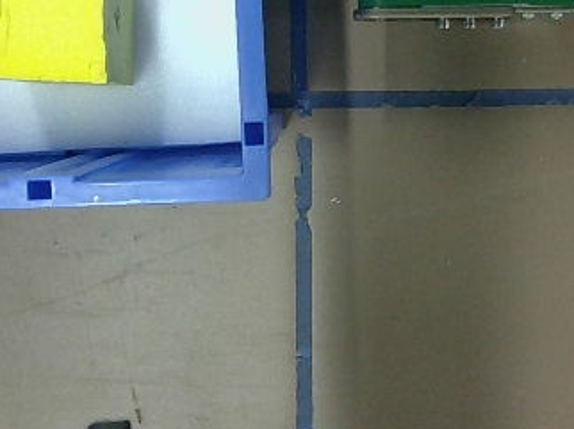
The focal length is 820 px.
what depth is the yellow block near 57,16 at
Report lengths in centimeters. About 40.1 cm.
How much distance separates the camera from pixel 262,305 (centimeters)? About 51.6 cm.
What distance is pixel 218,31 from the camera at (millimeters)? About 457 mm.
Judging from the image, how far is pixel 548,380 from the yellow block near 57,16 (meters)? About 0.356 m.
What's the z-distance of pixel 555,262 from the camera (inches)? About 19.8 in.
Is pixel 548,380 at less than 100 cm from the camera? Yes.
